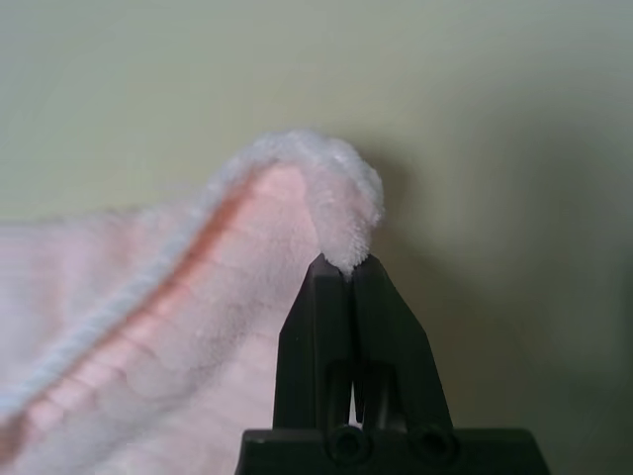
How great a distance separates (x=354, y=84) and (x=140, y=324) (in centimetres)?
13.2

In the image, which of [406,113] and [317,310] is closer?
[317,310]

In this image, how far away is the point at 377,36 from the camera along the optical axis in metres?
0.16

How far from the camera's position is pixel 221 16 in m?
0.16

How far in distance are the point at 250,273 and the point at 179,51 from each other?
0.330ft

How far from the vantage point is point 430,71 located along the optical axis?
16.3 centimetres

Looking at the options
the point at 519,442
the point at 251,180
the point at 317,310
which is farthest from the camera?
the point at 251,180

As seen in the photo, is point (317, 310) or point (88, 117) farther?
point (88, 117)

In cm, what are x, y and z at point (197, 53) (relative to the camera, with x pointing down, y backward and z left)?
(-7.8, -16.4, 4.8)

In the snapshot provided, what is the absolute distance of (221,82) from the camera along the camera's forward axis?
0.546 feet

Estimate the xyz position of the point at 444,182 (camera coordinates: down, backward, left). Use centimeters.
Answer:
(-2.3, -16.7, -5.7)

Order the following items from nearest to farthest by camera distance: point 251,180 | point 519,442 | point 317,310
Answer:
point 519,442 < point 317,310 < point 251,180

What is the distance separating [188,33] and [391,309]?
0.14 metres

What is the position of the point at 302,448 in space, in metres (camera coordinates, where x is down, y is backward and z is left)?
(0.034, -0.062, 0.001)

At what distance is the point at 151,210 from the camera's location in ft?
0.57

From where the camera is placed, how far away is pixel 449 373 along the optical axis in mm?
168

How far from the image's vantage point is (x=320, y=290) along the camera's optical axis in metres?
0.10

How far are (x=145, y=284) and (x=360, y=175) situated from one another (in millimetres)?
94

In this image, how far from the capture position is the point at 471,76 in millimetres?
162

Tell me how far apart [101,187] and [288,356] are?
0.14 meters

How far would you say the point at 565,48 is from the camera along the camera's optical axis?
0.520ft

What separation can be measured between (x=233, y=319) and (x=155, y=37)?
4.86 inches
